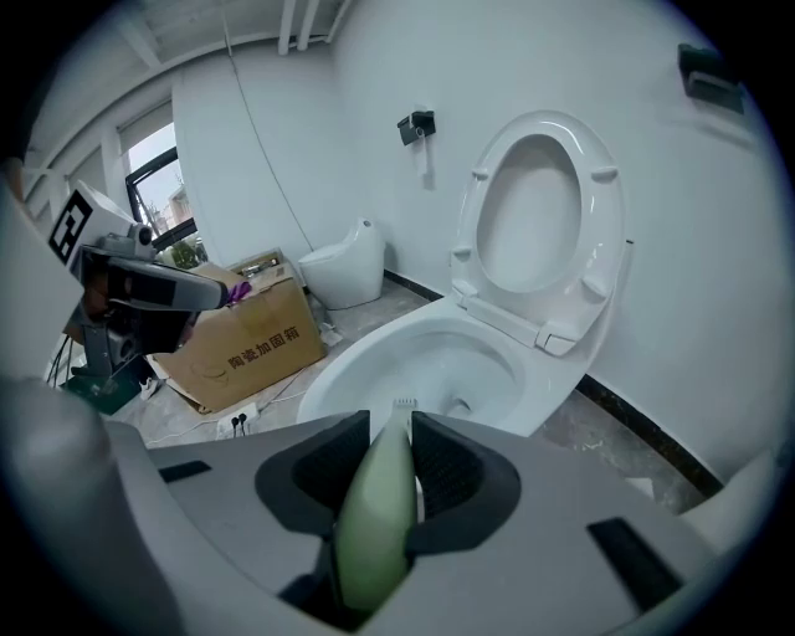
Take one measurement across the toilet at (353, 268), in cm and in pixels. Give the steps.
True size ≈ 64.1 cm
Opposite edges: (315, 295), (384, 247)
Apparent size = √((384 - 315)² + (295 - 247)²) = 84 px
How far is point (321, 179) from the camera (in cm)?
144.6
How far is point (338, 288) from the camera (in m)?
1.350
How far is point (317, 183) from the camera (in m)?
1.448
